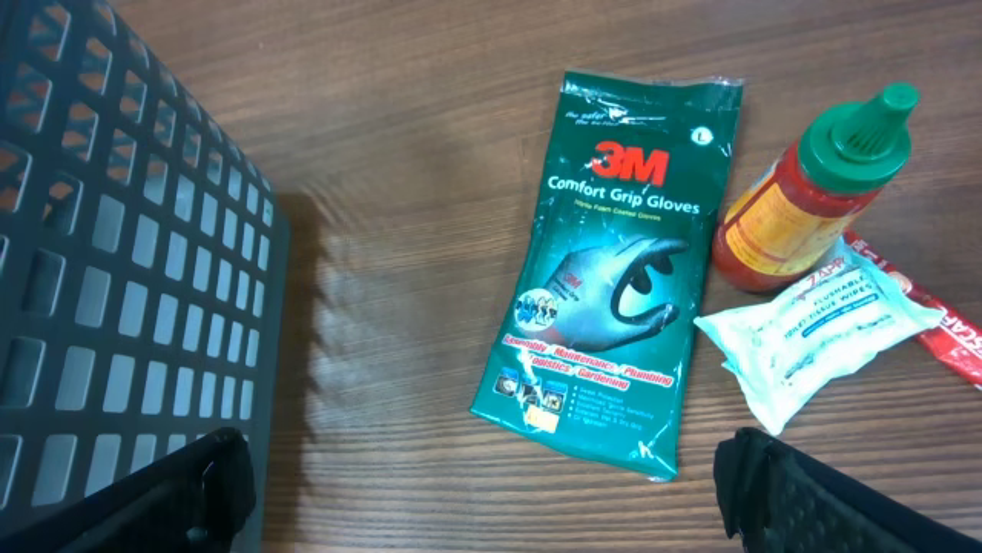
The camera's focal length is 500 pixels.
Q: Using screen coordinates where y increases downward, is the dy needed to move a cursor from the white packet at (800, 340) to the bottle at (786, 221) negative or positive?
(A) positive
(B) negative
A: (B)
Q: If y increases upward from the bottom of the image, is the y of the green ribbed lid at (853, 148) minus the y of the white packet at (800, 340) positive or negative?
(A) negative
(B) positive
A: (B)
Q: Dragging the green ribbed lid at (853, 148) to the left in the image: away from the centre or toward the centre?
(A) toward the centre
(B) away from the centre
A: (A)
